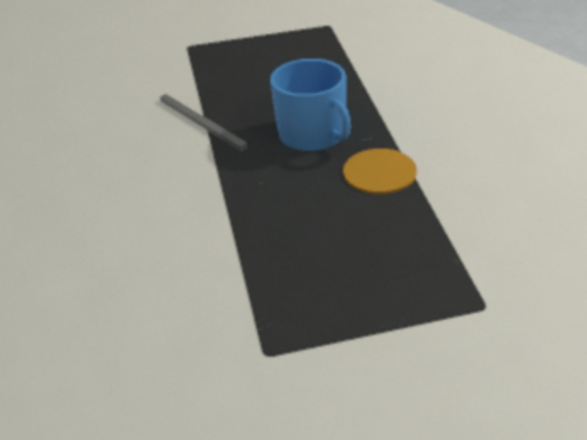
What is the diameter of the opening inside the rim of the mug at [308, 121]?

8.6 cm

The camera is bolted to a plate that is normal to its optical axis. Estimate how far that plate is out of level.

52°

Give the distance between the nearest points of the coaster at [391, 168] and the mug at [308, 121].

2.2 cm

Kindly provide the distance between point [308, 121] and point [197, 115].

18.2 cm

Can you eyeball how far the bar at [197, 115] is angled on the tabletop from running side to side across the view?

49°

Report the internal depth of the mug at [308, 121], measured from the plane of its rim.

8.0 cm

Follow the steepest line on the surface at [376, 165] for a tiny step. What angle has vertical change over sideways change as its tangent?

0°

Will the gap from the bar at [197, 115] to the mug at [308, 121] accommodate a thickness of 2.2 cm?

yep

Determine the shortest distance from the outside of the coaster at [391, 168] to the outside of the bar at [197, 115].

13.6 cm

